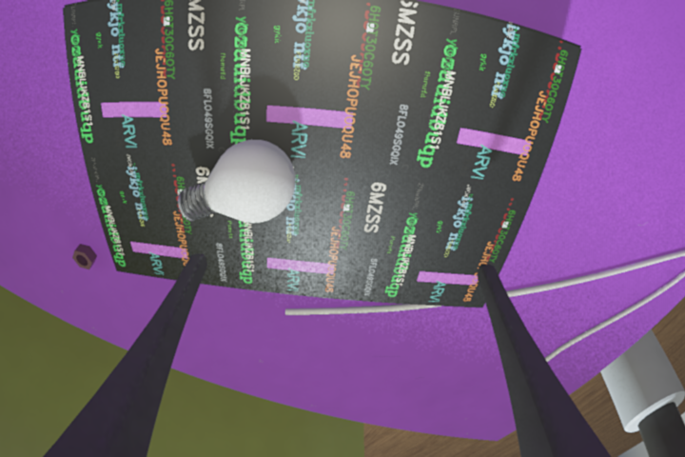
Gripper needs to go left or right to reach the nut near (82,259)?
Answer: The lateral correction needed for the nut near (82,259) is to the left.
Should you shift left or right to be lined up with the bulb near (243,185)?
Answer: With respect to the fingers, the bulb near (243,185) is located on the left.
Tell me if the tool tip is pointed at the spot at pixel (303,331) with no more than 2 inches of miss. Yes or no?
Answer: No
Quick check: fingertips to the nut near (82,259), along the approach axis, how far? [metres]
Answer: Depth-wise, along the approach, the nut near (82,259) lies in front of the fingers by 0.044 metres.
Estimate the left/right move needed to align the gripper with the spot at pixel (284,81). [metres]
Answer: The left/right displacement of the spot at pixel (284,81) relative to the tool tip is 0.019 metres left.
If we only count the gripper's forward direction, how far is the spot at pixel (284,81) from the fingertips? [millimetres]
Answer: The approach-axis offset between the TCP and the spot at pixel (284,81) is 29 millimetres.
